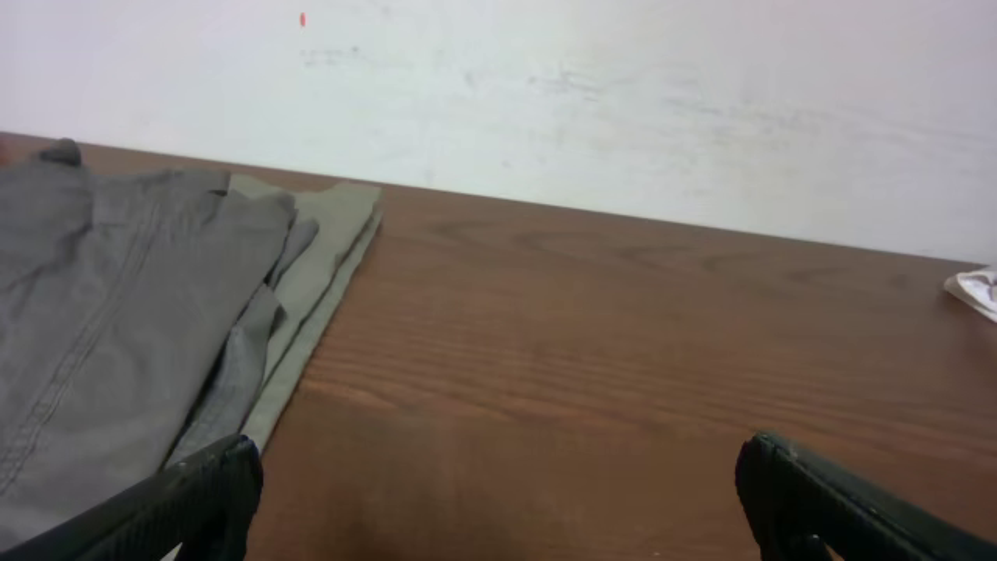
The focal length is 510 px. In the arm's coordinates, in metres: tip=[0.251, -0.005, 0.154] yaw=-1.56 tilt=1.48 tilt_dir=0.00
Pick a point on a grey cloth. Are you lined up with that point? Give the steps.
Grey cloth: pixel (109, 329)
Spot straight below the gripper: below the image
Gap right in the image: about -0.216 m
Gap up in the image: about 0.175 m
Image right, in the arm's axes = (cos(yaw), sin(yaw)) = (cos(-1.56), sin(-1.56)) = (0.011, -1.000)
Image up, in the arm's axes = (-sin(yaw), cos(yaw)) = (1.000, 0.011)
Move = gap right * image right + gap up * image up = -0.216 * (0.011, -1.000) + 0.175 * (1.000, 0.011) = (0.173, 0.218) m
New position = tip + move = (0.251, -0.005) + (0.173, 0.218) = (0.424, 0.213) m
Distance to move = sqrt(0.173^2 + 0.218^2) = 0.278 m
Lined up (within 0.02 m)? 0.278 >= 0.02, so no
